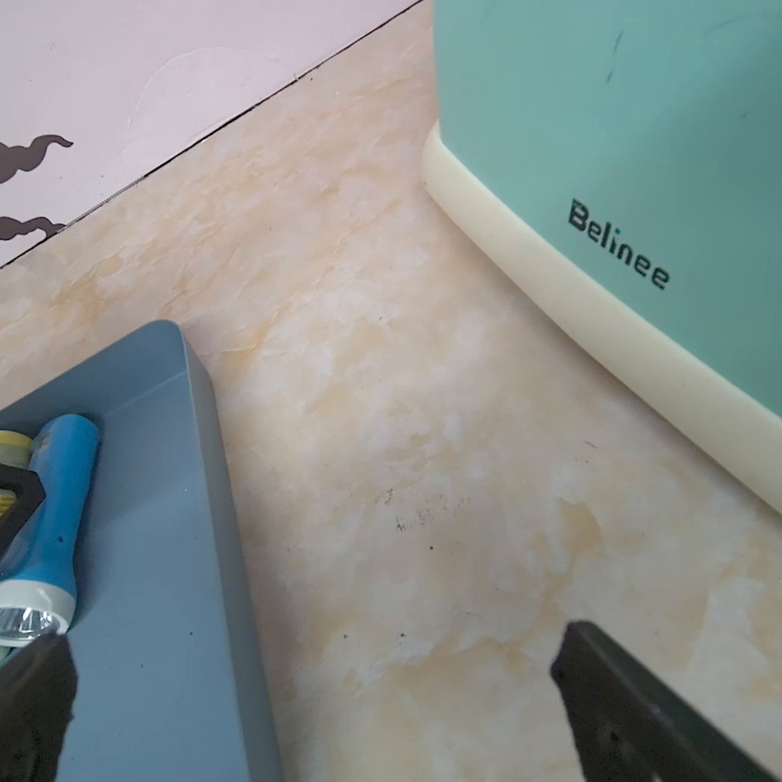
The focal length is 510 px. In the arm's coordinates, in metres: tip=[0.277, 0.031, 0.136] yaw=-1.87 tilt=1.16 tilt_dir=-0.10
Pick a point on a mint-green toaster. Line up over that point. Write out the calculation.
Mint-green toaster: at (742, 145)
Where the gripper would land: (460, 726)
Offset right in the picture ≈ 0.110 m
Offset up in the picture ≈ 0.101 m
Picture right, in the arm's axes = (cos(yaw), sin(yaw)) = (cos(-1.87), sin(-1.87)) = (-0.295, -0.956)
Picture up, in the arm's axes = (-sin(yaw), cos(yaw)) = (0.956, -0.295)
Move = offset right · picture right + offset up · picture up = 0.110 · (-0.295, -0.956) + 0.101 · (0.956, -0.295) = (0.064, -0.135) m
New position = tip + move = (0.277, 0.031) + (0.064, -0.135) = (0.341, -0.104) m
Distance to move = √(0.064² + (-0.135)²) = 0.149 m
Lined up before moving (within 0.02 m)? 0.149 ≥ 0.02, so no
